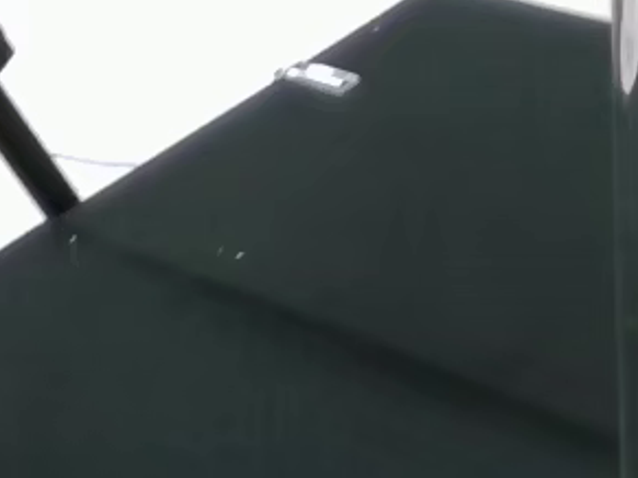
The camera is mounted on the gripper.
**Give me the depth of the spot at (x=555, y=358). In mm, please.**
Roughly 548 mm.

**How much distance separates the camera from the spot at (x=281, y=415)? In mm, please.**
Roughly 531 mm.

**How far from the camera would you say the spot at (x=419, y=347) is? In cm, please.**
Roughly 56.0 cm.

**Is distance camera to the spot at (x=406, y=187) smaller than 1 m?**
Yes.

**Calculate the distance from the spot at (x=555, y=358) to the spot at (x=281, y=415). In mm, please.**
Roughly 116 mm.

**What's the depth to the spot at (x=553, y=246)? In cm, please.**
Roughly 61.6 cm.

